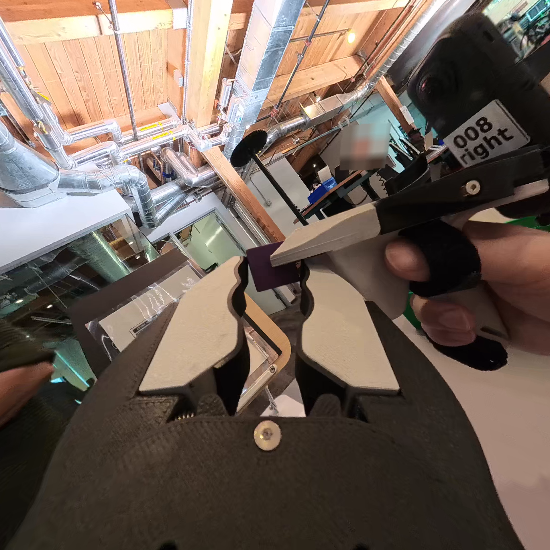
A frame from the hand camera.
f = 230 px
**Question:** I'd like the distance from the camera to the surface at <241, 151>. [metres] Leave out the unit.
**Answer:** 1.98

**Question:** Which has the larger distance to the camera, the surface at <516, 457> or the surface at <528, 516>?
**Answer:** surface at <516, 457>

**Question:** So how far away from us is the surface at <494, 113> in this picture? [metres] Leave out the unit.
**Answer:** 0.13

**Question:** How much extra distance from the camera does the surface at <43, 315> have compared with the surface at <136, 151>? [metres] Leave out the unit.
**Answer:** 1.99

**Question:** Let me know the depth of the surface at <156, 167>. [metres] Leave out the unit.
**Answer:** 3.50

**Question:** What's the length of the vector from the surface at <528, 516> to the surface at <516, 457>? [metres] Leave out the unit.
**Answer:** 0.05

